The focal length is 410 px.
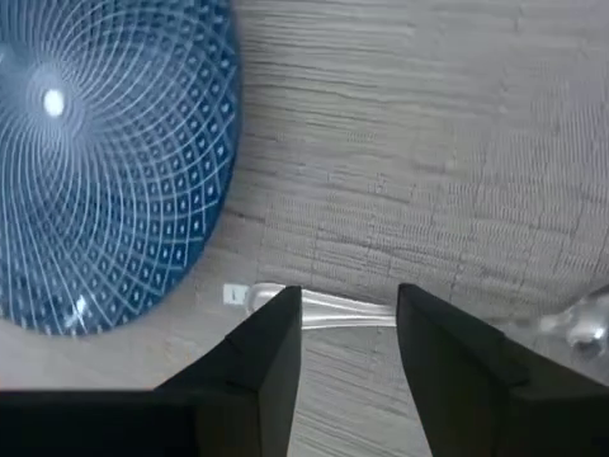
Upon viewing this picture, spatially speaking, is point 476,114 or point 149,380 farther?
point 149,380

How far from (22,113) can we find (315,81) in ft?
0.499

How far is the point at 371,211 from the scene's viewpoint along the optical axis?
160mm

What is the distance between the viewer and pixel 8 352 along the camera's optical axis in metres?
0.246

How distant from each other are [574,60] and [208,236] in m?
0.149

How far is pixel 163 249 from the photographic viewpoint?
0.184m

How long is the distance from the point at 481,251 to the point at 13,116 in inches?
9.00

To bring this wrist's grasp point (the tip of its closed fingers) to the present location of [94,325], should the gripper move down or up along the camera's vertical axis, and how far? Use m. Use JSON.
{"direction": "down", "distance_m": 0.029}

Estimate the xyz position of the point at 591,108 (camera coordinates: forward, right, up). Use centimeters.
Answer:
(13.1, 9.3, 3.9)

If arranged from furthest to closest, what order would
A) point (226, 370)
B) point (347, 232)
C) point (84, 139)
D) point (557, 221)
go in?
point (84, 139)
point (347, 232)
point (557, 221)
point (226, 370)

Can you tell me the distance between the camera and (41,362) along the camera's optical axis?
0.237 m

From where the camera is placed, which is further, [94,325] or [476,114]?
[94,325]

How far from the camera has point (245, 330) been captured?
7.6 centimetres

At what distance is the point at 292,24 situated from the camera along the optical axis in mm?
161

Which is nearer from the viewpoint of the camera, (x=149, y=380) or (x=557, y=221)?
(x=557, y=221)

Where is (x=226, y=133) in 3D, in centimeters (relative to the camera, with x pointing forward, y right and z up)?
(16.8, -3.2, 3.8)

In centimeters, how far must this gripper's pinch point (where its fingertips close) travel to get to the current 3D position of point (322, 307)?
6.4

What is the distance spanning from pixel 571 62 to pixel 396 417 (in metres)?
0.144

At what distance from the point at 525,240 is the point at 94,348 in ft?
0.701

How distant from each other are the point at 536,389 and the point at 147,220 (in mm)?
166

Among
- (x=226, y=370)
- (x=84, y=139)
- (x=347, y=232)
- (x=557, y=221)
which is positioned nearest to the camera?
(x=226, y=370)

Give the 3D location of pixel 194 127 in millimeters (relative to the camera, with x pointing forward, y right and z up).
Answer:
(172, -46, 42)

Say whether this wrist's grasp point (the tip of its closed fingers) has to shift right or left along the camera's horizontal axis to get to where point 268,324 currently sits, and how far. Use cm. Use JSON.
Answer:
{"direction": "left", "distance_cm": 1.8}

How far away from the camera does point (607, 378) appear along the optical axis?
0.458 feet

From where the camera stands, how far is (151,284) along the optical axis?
18.9 cm

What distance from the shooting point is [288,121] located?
166mm

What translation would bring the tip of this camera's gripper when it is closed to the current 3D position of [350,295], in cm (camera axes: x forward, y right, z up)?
(5.8, 0.8, -0.8)
